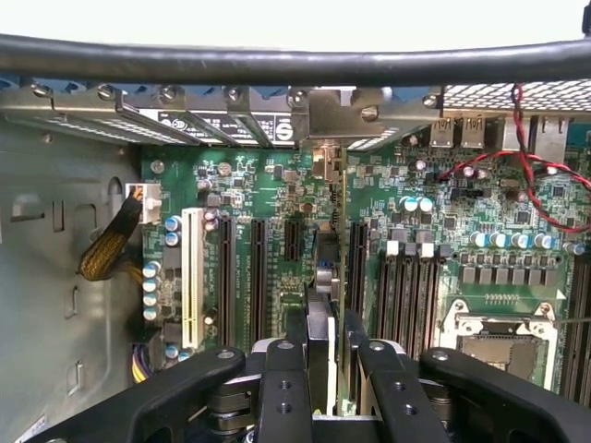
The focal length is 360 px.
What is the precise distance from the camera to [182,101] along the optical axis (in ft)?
0.374

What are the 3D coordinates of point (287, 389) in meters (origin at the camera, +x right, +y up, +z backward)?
(-0.002, -0.039, -0.085)

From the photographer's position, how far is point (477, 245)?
0.221 meters

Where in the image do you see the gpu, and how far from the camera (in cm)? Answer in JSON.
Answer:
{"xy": [319, 322], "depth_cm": 13.1}

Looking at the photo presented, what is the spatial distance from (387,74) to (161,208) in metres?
0.186

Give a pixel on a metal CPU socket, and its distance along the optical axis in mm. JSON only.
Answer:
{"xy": [504, 328], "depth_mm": 232}

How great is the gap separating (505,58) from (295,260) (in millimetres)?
170

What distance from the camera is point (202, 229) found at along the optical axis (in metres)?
0.224

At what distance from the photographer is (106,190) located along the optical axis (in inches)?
7.92

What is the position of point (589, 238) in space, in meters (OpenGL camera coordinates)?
(0.185, -0.008, -0.226)

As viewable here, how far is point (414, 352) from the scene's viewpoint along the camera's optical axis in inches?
9.13

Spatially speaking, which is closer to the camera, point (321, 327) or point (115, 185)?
point (321, 327)

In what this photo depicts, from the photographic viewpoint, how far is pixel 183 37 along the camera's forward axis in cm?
7.1

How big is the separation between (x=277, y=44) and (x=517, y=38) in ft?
0.156

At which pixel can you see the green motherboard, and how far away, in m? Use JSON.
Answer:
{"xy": [267, 185], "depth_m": 0.226}

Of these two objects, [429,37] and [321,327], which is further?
[321,327]

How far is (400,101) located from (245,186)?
0.133 meters

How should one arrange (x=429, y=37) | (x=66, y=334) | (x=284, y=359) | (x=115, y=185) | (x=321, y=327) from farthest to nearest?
(x=115, y=185) → (x=66, y=334) → (x=321, y=327) → (x=284, y=359) → (x=429, y=37)

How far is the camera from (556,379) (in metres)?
0.237

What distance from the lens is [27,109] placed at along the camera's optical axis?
0.114 metres
